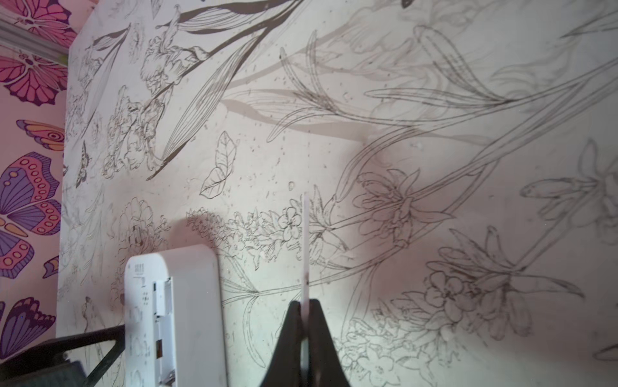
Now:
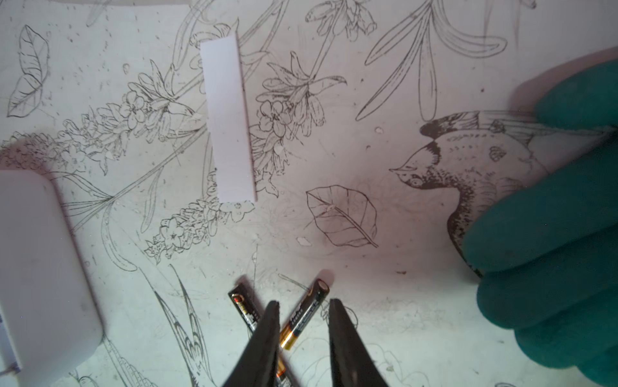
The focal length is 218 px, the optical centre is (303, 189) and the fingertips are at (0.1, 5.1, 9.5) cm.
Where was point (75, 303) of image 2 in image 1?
[216, 377]
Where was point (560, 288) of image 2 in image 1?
out of view
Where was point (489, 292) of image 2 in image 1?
out of view
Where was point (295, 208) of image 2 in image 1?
out of view
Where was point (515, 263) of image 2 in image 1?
out of view
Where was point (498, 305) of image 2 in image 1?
out of view
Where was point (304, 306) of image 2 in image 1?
out of view
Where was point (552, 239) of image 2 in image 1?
out of view
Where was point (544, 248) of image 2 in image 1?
out of view
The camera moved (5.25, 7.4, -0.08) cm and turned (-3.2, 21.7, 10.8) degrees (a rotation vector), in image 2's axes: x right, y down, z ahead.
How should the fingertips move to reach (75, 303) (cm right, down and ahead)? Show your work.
Match in image 1: (216, 377)
Lens distortion: small
Corrected for the turn = (216, 377) rotated by (3.2, -21.7, -10.8) degrees = (154, 418)
Disparity in y = 418 - 303 = 115 px
Pixels from centre = 418 - 189 = 229 px
Depth = (focal length * move down - pixels from centre * move ahead) / disparity = (218 * 7.4 - 229 * (-0.08)) / 115 = (1613.2 - (-18.32)) / 115 = 1631.52 / 115 = 14.2 cm
Right of the camera ~ -14.9 cm
Down from the camera ~ 7.0 cm
From the fingertips = (right, down, depth) - fingertips = (-14.9, 7.0, 14.2) - (0.1, 5.1, 9.5) = (-15.0, 1.9, 4.7) cm
Between the fingers? no
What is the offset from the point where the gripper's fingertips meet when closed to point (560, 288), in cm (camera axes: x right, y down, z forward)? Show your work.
Match in image 1: out of view, so can't triangulate
Depth by eye ~ 9.2 cm
Right of the camera ~ 10.9 cm
Down from the camera ~ 3.9 cm
From the fingertips = (right, down, depth) - fingertips = (10.9, 3.9, 9.2) - (0.1, 5.1, 9.5) = (10.8, -1.2, -0.3) cm
Between the fingers? no
